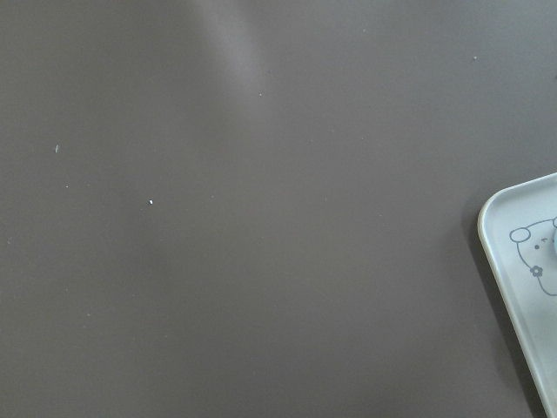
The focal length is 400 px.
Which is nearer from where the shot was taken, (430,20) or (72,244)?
(72,244)

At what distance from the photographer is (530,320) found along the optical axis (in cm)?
33.5

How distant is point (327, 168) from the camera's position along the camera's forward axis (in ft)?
1.174

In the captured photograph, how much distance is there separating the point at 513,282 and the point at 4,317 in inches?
16.93

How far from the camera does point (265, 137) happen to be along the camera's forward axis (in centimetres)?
36.3

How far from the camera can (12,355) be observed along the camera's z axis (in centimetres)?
33.6

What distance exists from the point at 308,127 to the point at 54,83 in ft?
0.779

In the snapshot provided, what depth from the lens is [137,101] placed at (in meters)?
0.369

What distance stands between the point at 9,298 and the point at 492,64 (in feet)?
1.559

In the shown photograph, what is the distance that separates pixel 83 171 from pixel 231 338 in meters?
0.196

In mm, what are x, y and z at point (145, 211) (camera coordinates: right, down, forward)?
(-116, 0, 354)

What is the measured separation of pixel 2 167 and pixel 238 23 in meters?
0.252

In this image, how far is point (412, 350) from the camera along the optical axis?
33.4cm

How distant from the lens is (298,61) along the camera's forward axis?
373 millimetres

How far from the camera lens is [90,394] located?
33.1 centimetres

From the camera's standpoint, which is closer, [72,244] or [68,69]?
[72,244]

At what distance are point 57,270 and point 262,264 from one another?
0.578 ft

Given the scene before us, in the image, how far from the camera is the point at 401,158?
359 mm

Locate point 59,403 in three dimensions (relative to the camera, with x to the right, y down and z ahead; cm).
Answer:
(-18.0, 15.8, 33.0)

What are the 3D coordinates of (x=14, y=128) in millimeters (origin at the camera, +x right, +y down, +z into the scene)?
(-240, -75, 366)
